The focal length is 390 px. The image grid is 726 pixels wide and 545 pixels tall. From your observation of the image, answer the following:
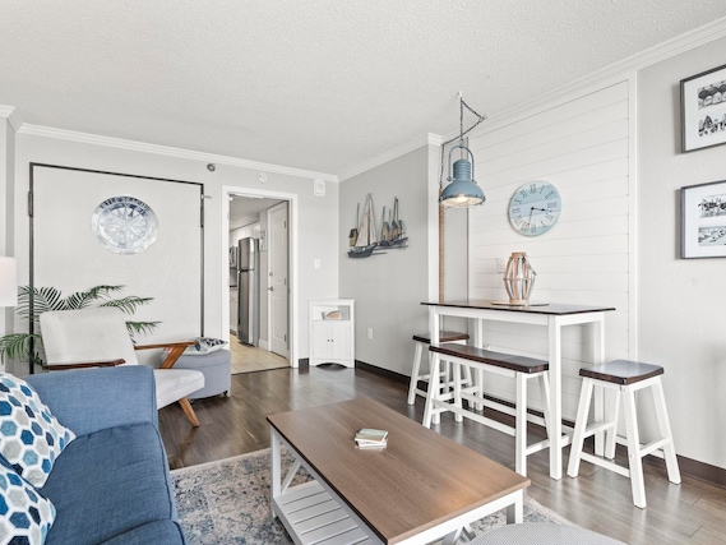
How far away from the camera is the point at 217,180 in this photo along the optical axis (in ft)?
13.9

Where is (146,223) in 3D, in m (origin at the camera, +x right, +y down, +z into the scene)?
(-2.15, -0.48, 3.87)

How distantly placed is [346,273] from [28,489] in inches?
156

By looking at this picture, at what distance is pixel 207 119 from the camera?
10.5 feet

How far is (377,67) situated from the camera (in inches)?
94.3

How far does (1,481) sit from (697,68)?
3.35 m

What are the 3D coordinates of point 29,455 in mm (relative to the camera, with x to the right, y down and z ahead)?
(-1117, 612, 1312)

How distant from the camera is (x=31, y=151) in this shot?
11.2 ft

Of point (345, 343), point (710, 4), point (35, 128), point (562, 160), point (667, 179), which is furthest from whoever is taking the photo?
point (345, 343)

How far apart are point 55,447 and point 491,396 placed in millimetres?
2792

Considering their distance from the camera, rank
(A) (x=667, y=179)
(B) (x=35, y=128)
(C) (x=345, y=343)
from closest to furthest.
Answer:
(A) (x=667, y=179)
(B) (x=35, y=128)
(C) (x=345, y=343)

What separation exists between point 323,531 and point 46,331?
7.87 feet

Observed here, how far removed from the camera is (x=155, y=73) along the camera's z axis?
8.08 feet

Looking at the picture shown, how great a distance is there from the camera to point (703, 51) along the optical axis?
2.05m

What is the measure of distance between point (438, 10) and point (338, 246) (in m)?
3.38

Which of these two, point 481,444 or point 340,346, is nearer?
point 481,444

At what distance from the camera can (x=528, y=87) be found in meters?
2.65

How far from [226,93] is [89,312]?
191cm

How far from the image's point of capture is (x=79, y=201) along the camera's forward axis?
141 inches

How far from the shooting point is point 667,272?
218 cm

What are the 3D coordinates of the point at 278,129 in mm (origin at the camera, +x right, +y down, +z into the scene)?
(-744, -1266, 3437)

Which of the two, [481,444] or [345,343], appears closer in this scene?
[481,444]

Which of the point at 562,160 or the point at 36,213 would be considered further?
the point at 36,213
